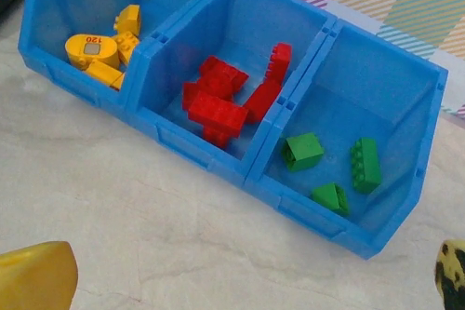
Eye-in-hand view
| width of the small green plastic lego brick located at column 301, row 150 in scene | 5 cm |
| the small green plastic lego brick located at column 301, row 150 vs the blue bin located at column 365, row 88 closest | the small green plastic lego brick |
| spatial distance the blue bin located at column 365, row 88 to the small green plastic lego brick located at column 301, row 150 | 15 cm |
